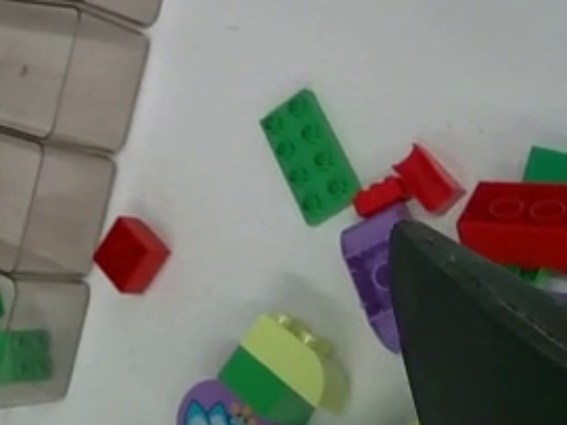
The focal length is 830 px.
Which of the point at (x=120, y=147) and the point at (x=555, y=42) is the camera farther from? point at (x=120, y=147)
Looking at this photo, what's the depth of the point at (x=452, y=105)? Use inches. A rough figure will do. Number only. 15
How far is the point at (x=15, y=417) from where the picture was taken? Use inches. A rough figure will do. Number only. 21
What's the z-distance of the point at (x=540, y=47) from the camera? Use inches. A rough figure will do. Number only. 15
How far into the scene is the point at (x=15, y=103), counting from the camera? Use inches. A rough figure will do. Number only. 22
